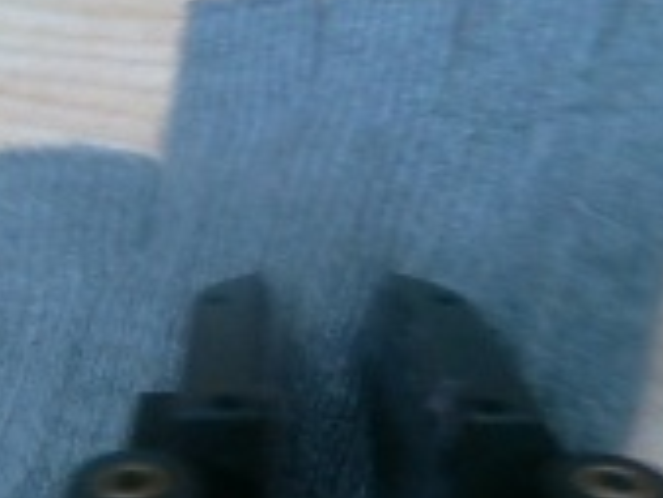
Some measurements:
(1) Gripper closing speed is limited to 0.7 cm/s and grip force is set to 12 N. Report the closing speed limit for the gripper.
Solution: The gripper's closing speed is limited to 0.7 cm/s.
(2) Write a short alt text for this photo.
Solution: A blurry close-up of a black gripper over blue-grey ribbed fabric lying on a pale wooden surface.
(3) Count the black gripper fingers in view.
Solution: Two
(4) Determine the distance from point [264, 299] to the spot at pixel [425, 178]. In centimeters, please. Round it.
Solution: 3 cm
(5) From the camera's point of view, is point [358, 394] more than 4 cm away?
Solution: yes
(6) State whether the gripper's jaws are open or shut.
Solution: Open
